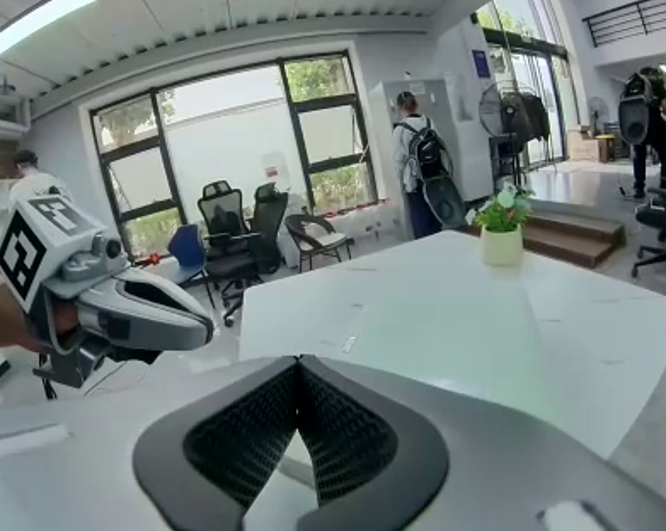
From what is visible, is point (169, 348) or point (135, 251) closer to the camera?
point (169, 348)

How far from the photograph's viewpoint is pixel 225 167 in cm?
289.5

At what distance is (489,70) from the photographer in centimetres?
311.9

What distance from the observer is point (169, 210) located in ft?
9.36

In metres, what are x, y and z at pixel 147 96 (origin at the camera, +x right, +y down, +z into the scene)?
(-2.306, -2.089, 2.298)

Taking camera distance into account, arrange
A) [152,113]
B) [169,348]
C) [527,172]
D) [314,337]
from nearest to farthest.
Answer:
[169,348]
[314,337]
[152,113]
[527,172]

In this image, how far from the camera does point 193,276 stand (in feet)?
6.90

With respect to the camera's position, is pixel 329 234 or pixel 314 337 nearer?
pixel 314 337

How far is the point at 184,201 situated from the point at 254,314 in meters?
3.00

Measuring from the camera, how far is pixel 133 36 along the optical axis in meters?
1.51

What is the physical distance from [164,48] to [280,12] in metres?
1.40

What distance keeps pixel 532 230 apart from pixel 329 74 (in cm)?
308.2

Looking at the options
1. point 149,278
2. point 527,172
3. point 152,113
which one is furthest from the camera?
point 527,172

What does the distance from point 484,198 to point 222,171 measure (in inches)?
136.32

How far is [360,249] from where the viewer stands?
2.96 metres

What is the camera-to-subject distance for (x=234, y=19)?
1.90 m

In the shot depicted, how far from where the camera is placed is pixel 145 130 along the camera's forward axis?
8.006 feet

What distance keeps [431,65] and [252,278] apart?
3.65 m

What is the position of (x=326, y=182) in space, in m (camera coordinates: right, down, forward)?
(-0.081, -1.118, 3.364)

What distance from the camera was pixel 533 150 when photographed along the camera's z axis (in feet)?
13.41

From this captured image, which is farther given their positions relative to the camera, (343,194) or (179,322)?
(343,194)

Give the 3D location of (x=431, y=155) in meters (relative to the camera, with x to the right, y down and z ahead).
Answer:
(0.905, -0.960, 2.125)

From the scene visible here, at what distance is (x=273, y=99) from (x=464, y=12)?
106.06 inches
